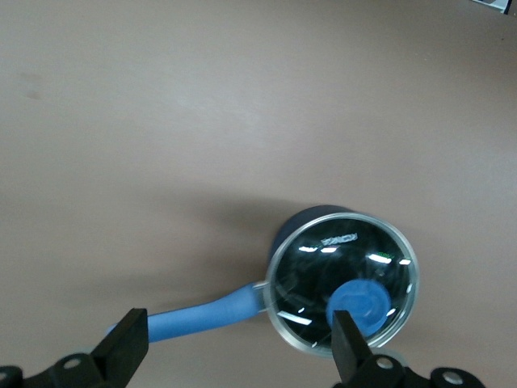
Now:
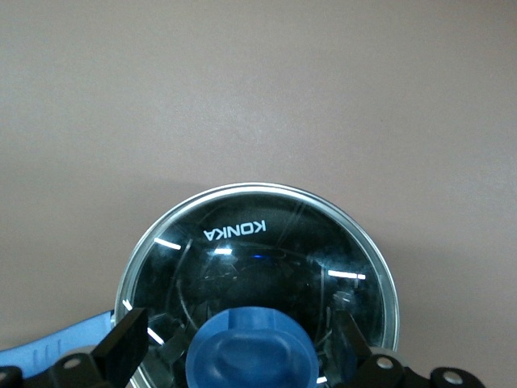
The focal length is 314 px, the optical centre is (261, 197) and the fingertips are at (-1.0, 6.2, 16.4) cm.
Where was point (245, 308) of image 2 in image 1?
[356, 281]
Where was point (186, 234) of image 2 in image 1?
[308, 239]
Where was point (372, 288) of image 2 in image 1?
[405, 270]
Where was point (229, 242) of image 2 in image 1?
[335, 245]
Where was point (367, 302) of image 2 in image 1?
[401, 273]
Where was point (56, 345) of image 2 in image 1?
[223, 308]
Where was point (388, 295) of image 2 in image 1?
[413, 274]
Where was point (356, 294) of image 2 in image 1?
[398, 272]
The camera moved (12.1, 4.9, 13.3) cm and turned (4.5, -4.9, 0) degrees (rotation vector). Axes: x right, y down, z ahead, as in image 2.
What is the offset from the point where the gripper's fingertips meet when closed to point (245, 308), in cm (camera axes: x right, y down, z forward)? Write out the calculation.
In image 1: (356, 281)
Lens distortion: small
Corrected for the turn = (356, 281) rotated by (-4.5, 4.9, 0) degrees = (389, 311)
Disparity in x = 389 - 245 = 144 px
Pixels from centre = 389 - 261 = 128 px
Depth = (focal length * move right - pixels from centre * move ahead) / disparity = (314 * 12.1 - 128 * 13.3) / 144 = (3799.4 - 1702.4) / 144 = 2097 / 144 = 14.6 cm
Right of the camera = (x - centre x) * depth / focal length = (245 - 261) * 14.6 / 314 = -0.7 cm
Down from the camera = (y - centre y) * depth / focal length = (308 - 197) * 14.6 / 314 = 5.2 cm
From the fingertips = (right, down, depth) - fingertips = (-0.7, 5.2, 14.6) - (-1.0, 6.2, 16.4) = (0.3, -1.0, -1.8) cm
If I closed now, would that point be between the fingertips? maybe
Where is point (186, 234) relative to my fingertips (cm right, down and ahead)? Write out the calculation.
In image 1: (308, 239)
Lens distortion: small
Corrected for the turn = (308, 239) rotated by (-4.5, 4.9, 0) degrees = (337, 265)
Disparity in x = 337 - 186 = 151 px
Pixels from centre = 337 - 261 = 76 px
Depth = (focal length * move right - pixels from centre * move ahead) / disparity = (314 * 12.1 - 76 * 13.3) / 151 = (3799.4 - 1010.8) / 151 = 2788.6 / 151 = 18.5 cm
Right of the camera = (x - centre x) * depth / focal length = (186 - 261) * 18.5 / 314 = -4.4 cm
Down from the camera = (y - centre y) * depth / focal length = (234 - 197) * 18.5 / 314 = 2.2 cm
From the fingertips = (right, down, depth) - fingertips = (-4.4, 2.2, 18.5) - (-1.0, 6.2, 16.4) = (-3.4, -4.0, 2.1) cm
If I closed now, would that point be between the fingertips? no
